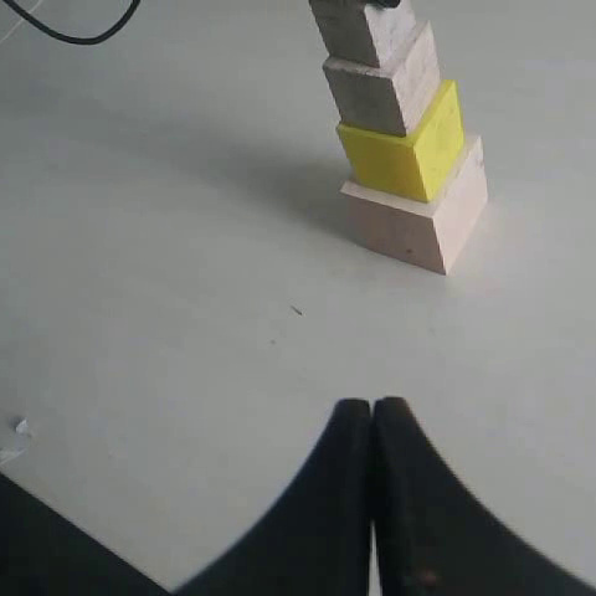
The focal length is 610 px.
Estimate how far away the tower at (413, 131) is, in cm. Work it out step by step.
Real size ≈ 8.4 cm
Edges: (342, 143), (461, 123)
Size in pixels = √((461 - 342)² + (143 - 123)²) = 121 px
Depth = focal length · real size / size in pixels = 610 · 8.4 / 121 = 42.3 cm
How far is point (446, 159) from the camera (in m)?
0.43
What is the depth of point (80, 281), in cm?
58.4
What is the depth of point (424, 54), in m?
0.37
